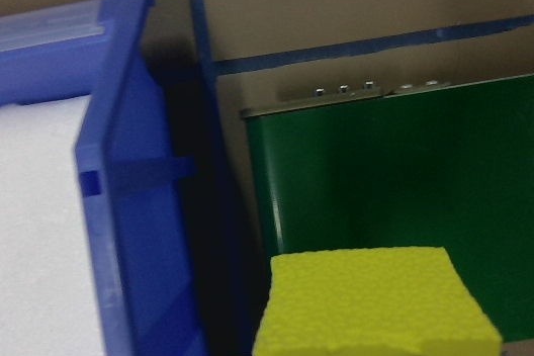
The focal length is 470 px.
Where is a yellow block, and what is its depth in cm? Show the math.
Pixel: (376, 327)
Opposite edges: (260, 327), (494, 327)
Apparent span = 494 - 260 = 234 px
Real span ≈ 5.9 cm
Distance = focal length * real span / apparent span = 470 * 5.9 / 234 = 11.9 cm
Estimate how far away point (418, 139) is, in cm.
26.0
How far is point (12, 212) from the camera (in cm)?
29.6
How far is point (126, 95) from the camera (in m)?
0.241
